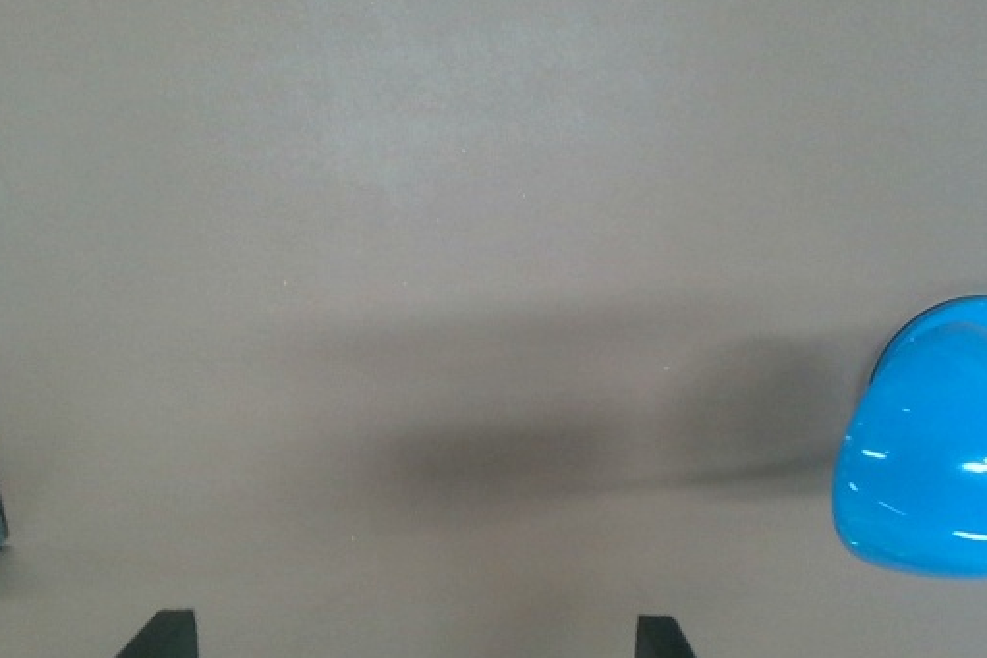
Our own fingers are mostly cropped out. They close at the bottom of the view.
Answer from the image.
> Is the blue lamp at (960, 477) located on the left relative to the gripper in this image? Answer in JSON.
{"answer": false}
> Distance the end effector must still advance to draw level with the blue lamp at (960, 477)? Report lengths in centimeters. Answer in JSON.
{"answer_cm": 12.9}
